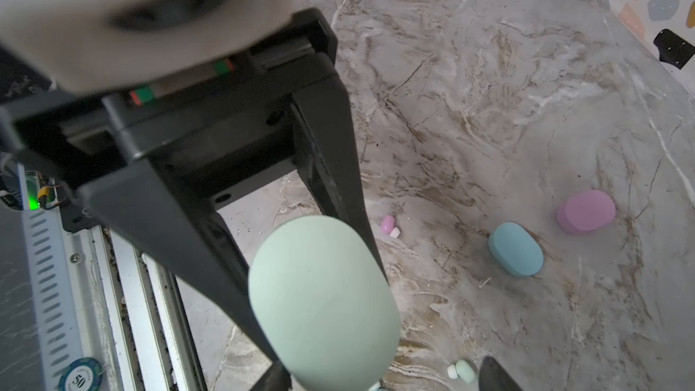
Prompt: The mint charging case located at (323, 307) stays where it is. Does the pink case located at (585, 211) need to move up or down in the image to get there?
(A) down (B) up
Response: A

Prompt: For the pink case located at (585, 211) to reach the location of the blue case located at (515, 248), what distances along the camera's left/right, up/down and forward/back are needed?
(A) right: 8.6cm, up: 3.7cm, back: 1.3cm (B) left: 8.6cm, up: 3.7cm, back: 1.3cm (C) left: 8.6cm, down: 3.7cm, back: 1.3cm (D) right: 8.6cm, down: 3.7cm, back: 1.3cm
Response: C

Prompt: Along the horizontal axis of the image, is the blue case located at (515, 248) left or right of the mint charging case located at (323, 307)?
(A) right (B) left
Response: A

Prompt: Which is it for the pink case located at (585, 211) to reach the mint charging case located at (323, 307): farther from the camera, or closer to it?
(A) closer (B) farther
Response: A

